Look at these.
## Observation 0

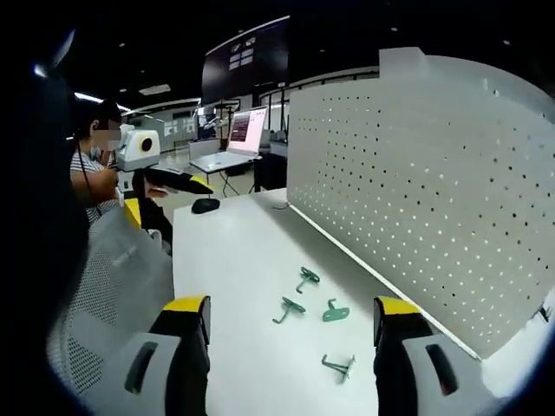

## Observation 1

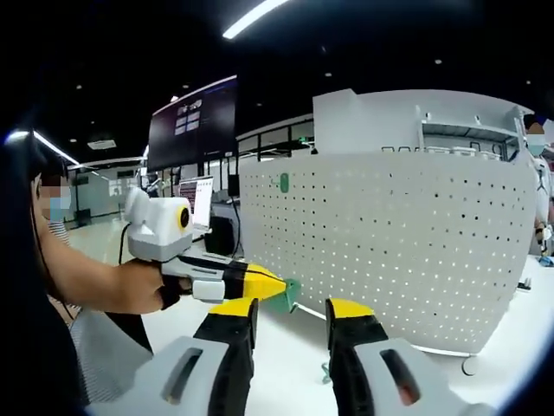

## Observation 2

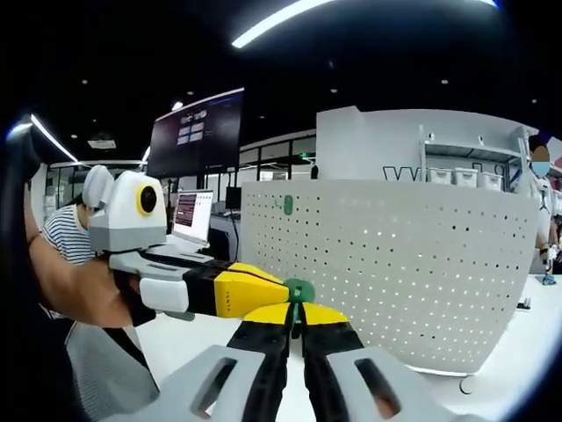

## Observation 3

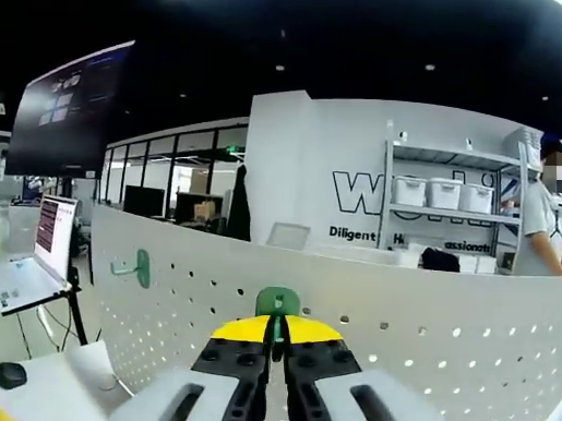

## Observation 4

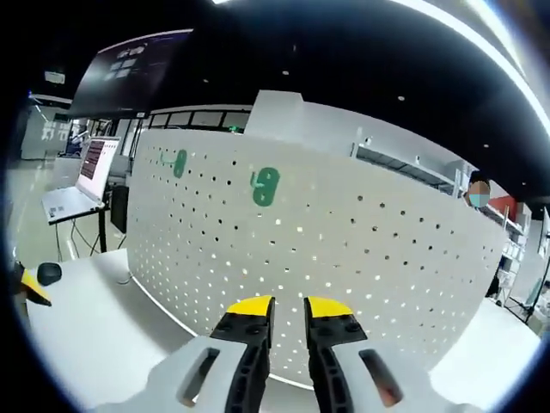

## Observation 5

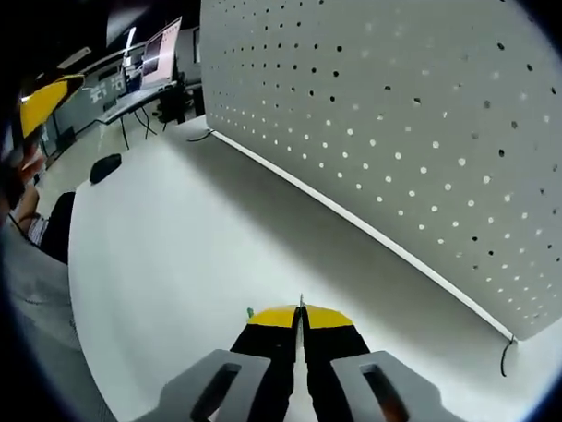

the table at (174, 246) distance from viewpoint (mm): 195
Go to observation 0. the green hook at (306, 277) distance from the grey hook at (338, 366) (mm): 183
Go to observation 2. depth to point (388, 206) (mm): 277
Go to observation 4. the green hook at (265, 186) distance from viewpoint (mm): 205
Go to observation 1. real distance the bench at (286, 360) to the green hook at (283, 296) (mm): 203
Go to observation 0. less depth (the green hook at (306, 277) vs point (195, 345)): point (195, 345)
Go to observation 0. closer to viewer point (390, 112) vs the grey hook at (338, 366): grey hook at (338, 366)
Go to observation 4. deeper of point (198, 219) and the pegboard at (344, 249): point (198, 219)
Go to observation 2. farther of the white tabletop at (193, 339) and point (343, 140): point (343, 140)
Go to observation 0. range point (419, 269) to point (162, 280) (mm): 478
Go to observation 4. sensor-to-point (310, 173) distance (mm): 190
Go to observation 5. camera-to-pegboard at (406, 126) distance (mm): 120
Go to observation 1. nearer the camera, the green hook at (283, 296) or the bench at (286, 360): green hook
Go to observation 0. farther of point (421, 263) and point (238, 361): point (421, 263)
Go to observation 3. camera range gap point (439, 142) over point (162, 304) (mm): 1893
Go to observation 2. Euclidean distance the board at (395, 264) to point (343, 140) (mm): 2894
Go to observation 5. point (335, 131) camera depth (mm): 176
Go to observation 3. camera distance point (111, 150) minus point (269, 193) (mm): 1908
